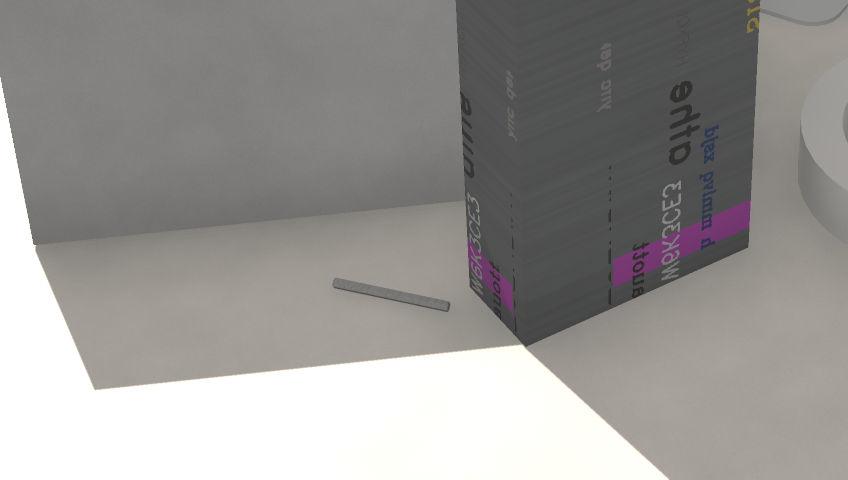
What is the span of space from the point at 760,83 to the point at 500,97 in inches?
7.65

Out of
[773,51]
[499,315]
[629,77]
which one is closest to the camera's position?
[629,77]

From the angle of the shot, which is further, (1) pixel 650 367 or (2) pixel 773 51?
(2) pixel 773 51

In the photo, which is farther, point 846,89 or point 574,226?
point 846,89

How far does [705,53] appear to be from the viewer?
0.821 metres

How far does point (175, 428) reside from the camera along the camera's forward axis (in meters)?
0.837

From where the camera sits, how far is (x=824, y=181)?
2.907ft

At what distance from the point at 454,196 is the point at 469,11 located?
131 millimetres

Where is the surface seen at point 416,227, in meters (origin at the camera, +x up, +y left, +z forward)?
(0.004, 0.003, 0.909)

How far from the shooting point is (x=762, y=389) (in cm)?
83.8

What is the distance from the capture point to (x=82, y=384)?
2.807 feet

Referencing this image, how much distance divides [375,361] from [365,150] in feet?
0.272

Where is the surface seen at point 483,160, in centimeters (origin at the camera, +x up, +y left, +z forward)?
(2.6, -2.0, 83.0)

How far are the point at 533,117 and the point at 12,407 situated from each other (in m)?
0.204

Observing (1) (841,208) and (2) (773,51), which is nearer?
(1) (841,208)

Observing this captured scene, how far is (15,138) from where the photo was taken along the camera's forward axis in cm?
87.6

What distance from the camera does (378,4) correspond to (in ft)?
2.806

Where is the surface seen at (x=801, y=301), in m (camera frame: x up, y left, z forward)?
(-0.021, -0.130, 0.869)

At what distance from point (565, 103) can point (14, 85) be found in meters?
0.195

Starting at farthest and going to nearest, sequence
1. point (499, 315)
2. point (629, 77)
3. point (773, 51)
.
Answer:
1. point (773, 51)
2. point (499, 315)
3. point (629, 77)

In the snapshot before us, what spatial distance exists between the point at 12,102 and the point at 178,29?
6.4 centimetres

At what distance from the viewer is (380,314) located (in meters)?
0.875

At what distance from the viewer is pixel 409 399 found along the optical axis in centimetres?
84.2
